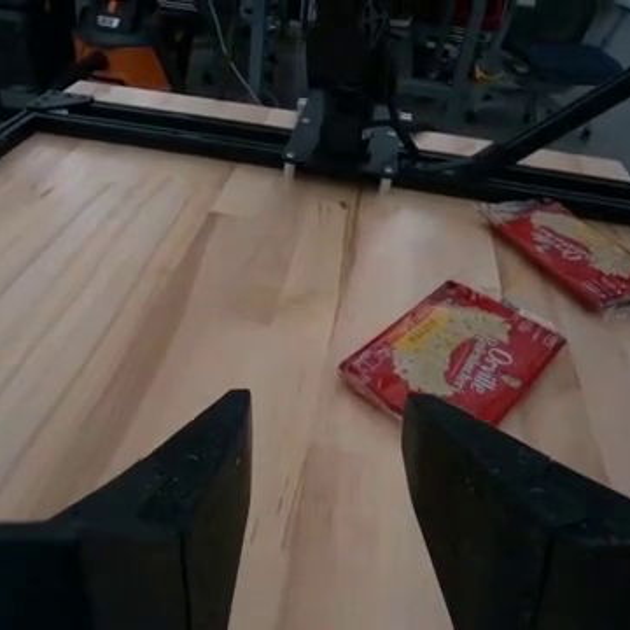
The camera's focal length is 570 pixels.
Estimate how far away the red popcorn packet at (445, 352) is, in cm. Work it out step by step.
True span ≈ 10.3 cm
Endpoints: (402, 318), (511, 405)
Span in the image = √((511 - 402)² + (405 - 318)²) = 139 px
Distance = focal length × true span / span in the image = 570 × 10.3 / 139 = 42.2 cm
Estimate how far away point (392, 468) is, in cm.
35.2
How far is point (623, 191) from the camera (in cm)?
66.5
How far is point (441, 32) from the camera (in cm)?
332.5
